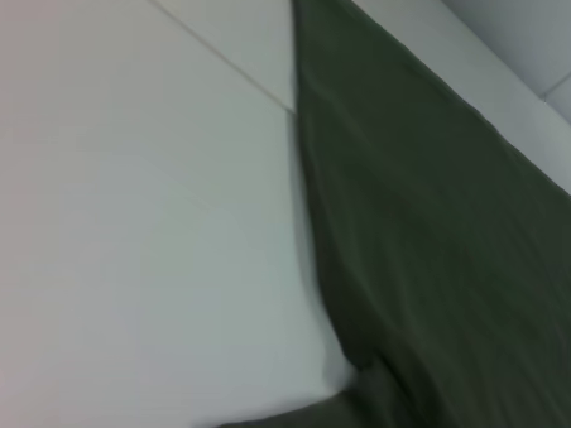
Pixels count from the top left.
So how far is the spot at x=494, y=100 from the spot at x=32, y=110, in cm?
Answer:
64.1 cm
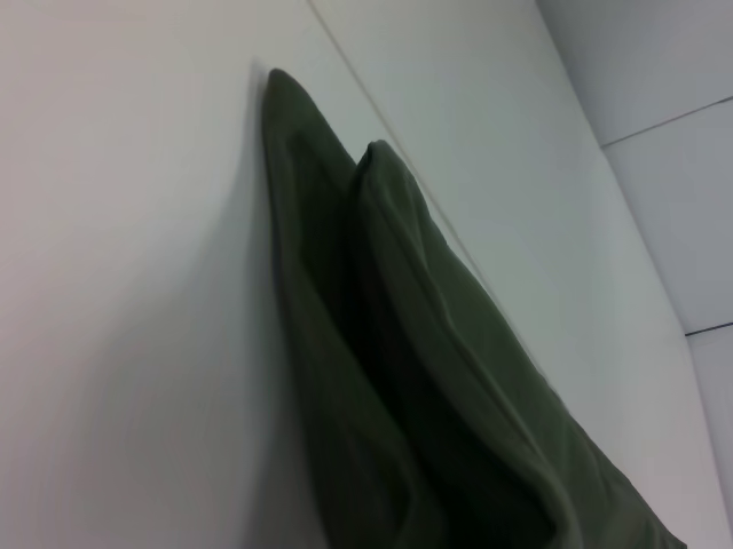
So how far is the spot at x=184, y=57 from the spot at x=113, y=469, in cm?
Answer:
12.0 cm
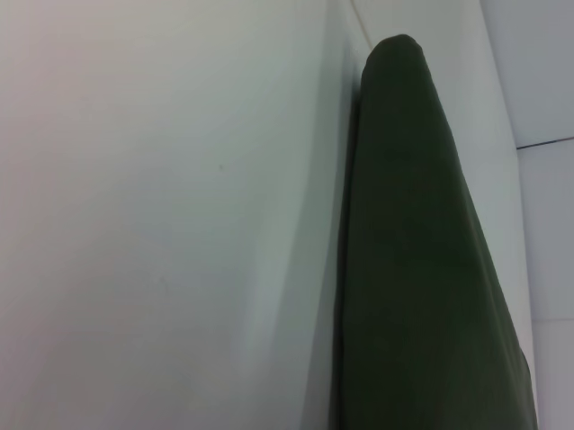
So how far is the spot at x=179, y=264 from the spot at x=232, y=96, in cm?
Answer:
6.7 cm
